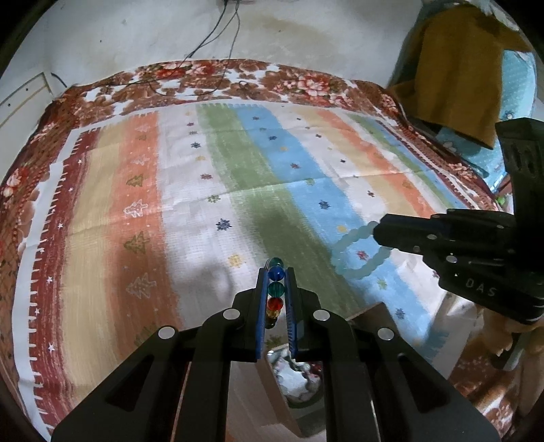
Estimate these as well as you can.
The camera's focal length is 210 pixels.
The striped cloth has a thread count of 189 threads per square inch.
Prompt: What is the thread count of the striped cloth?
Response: 189 threads per square inch

Prompt: Tell me if the floral brown sheet seen at 211,78 is nearer to the camera than 200 cm. Answer in JSON.
Response: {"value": true}

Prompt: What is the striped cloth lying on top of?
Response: The striped cloth is lying on a brown and red floral sheet.

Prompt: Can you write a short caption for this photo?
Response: A gripper holds a string of colourful beads over a striped cloth, with a pale aqua beaded loop nearby.

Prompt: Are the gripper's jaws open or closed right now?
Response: Closed or nearly closed

Prompt: The spot at pixel 436,113 to the floral brown sheet seen at 211,78, how far, in cm? Answer in JSON.
Response: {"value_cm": 120.3}

